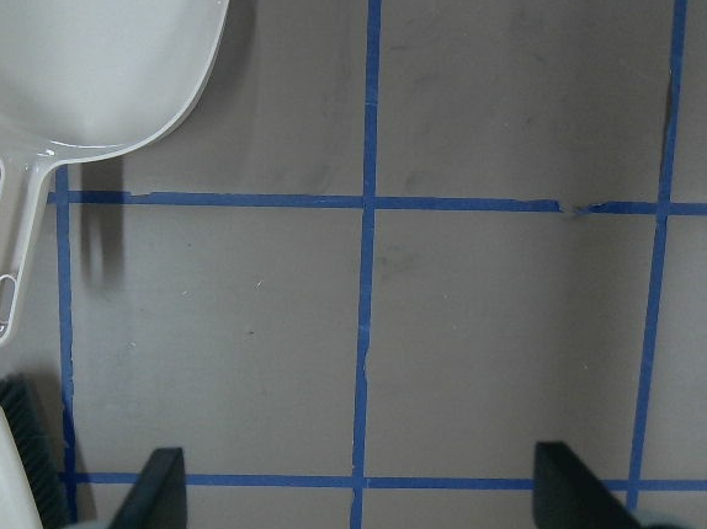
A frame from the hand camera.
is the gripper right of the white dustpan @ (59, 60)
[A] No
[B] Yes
B
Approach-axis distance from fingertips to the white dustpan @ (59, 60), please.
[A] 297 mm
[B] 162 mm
A
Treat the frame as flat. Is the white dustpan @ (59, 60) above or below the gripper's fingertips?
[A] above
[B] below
A
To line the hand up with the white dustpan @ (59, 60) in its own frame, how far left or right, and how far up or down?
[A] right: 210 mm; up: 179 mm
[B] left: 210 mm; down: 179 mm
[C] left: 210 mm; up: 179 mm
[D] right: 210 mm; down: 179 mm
C
